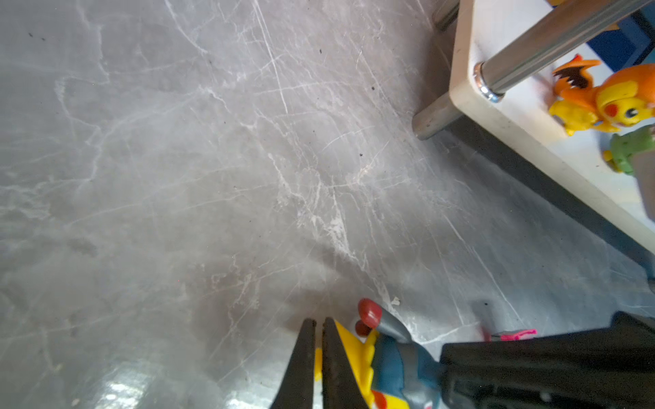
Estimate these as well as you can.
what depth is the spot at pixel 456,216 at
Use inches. 8.6
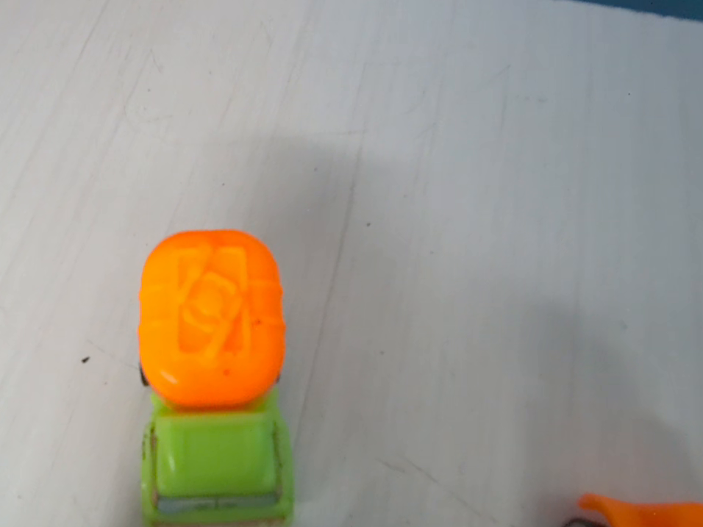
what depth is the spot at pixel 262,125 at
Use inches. 5.5
